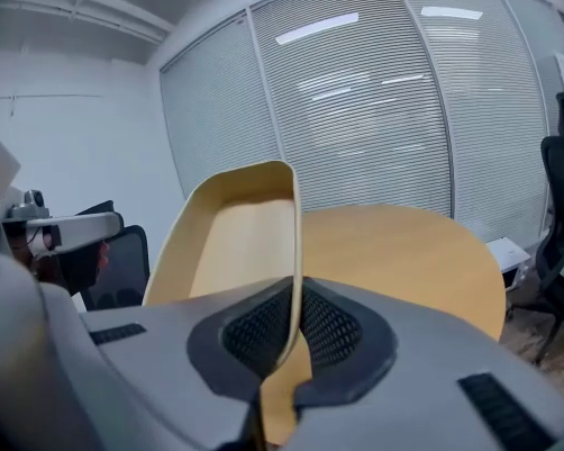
Prompt: Tell me which of the table near [416, 250] and the tray near [230, 237] is more distant from the lens. Answer in a sentence.
Response: Of the pair the table near [416, 250] and the tray near [230, 237], the one farther out is the table.

Prompt: From this vantage point, how far off is the point at [174, 190]? Tell me briefly.
Response: The point at [174, 190] lies at roughly 149.8cm from the camera.

Prompt: Estimate depth: the point at [308, 42]. Answer in a sentence.
Response: The distance between the lens and the point at [308, 42] is 69.3cm.

Prompt: Which is more close to camera, the point at [148, 188] or the point at [426, 259]? Answer in a sentence.
Response: Between the point at [148, 188] and the point at [426, 259], the one that comes first in depth is the point at [426, 259].

Prompt: Guess how far the point at [160, 117] is from the lens. Answer in a sentence.
Response: The point at [160, 117] has a depth from the camera of 129.7cm.

